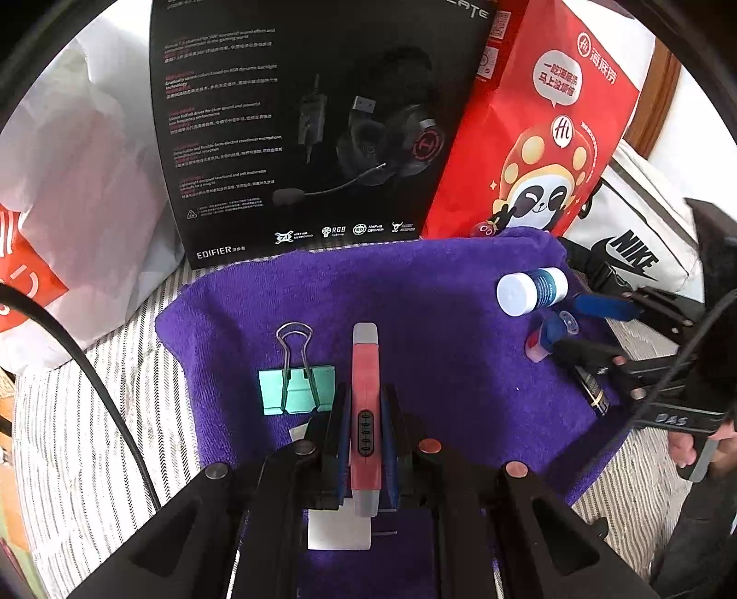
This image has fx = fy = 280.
In this image, the depth of the point at [244, 337] is roughly sixteen centimetres.
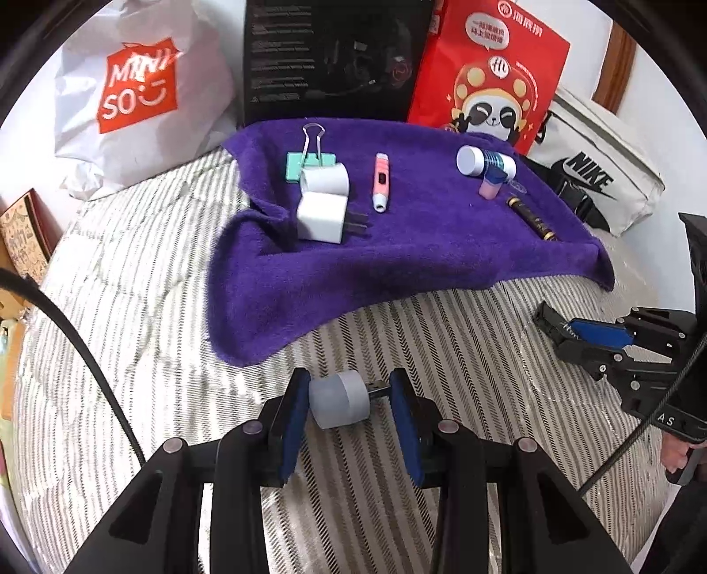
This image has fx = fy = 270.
In this image, the depth of the point at [568, 285] is roughly twenty centimetres.
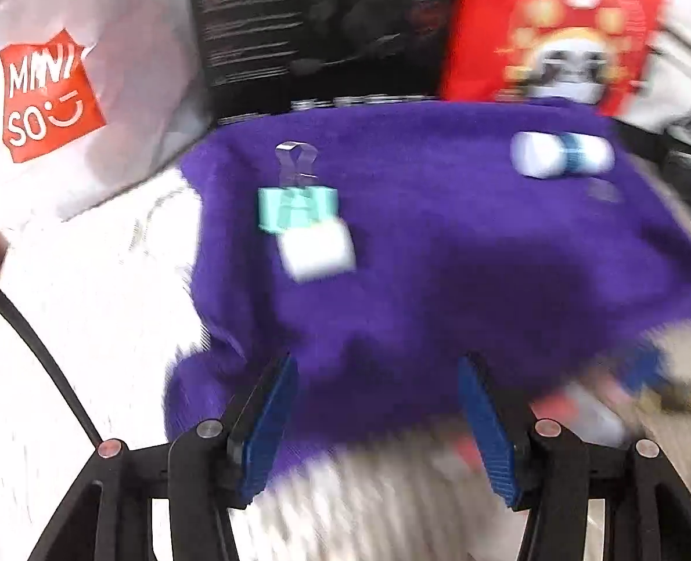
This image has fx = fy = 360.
In this image, the depth of the point at [435, 234] is roughly twenty-two centimetres.
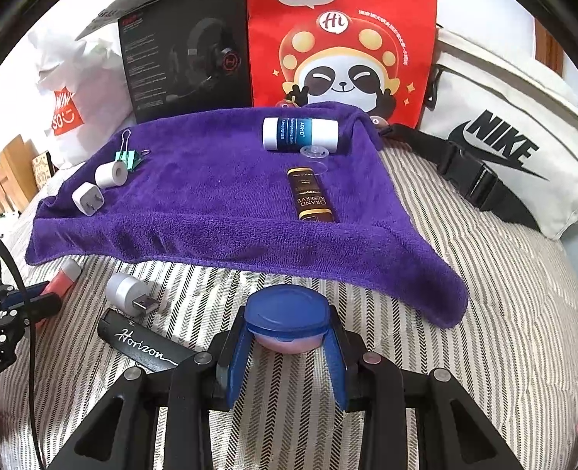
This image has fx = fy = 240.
In this image, the depth of the point at [466, 139] is roughly twenty-two centimetres.
